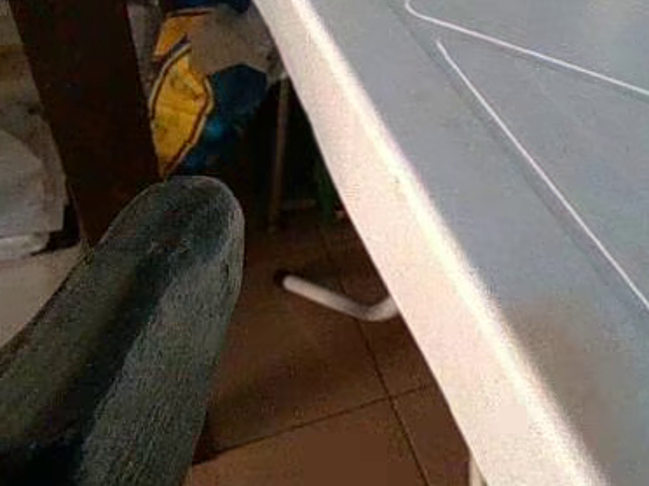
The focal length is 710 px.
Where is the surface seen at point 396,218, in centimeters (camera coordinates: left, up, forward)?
(-1.9, 0.7, 18.3)

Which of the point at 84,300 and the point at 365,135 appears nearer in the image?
the point at 84,300

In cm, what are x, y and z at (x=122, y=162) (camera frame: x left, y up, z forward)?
(13.8, 5.7, 51.3)

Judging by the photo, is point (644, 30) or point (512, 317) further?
point (644, 30)

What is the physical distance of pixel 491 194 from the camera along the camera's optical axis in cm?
16.2

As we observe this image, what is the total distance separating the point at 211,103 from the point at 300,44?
567 mm

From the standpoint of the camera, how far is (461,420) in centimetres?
16.4

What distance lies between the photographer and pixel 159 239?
3.29 inches

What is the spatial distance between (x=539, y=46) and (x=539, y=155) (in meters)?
0.055

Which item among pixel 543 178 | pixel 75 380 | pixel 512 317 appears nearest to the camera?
pixel 75 380

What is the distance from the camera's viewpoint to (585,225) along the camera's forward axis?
0.502ft

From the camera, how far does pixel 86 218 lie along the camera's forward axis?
21.35 inches

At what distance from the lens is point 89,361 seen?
0.067 meters

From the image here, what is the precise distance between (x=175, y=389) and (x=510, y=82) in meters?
0.144

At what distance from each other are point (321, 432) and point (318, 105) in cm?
73.7

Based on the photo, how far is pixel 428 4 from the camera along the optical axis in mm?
225

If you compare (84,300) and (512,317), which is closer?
(84,300)

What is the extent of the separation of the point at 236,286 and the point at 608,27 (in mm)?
170

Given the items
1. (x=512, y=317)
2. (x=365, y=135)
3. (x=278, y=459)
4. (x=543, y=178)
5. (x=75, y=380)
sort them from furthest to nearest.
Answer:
(x=278, y=459), (x=365, y=135), (x=543, y=178), (x=512, y=317), (x=75, y=380)

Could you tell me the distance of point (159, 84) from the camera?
79.6cm

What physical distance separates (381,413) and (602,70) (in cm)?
77.8

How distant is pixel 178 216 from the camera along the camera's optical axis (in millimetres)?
89

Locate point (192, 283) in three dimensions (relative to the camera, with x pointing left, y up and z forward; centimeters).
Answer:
(1.5, -0.4, 8.5)
